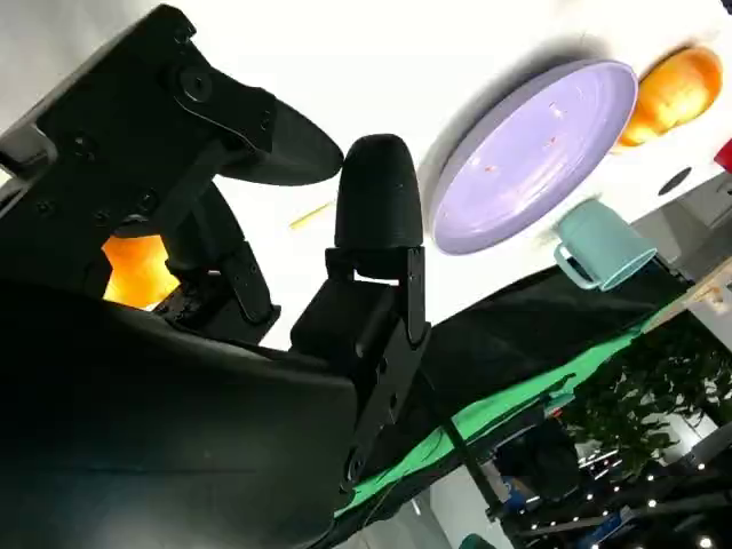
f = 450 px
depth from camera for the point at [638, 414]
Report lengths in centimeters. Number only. 397.8
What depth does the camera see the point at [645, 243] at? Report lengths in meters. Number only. 0.523
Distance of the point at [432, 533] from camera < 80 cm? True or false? False
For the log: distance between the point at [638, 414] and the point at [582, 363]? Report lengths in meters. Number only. 3.555
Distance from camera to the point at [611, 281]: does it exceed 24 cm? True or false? True
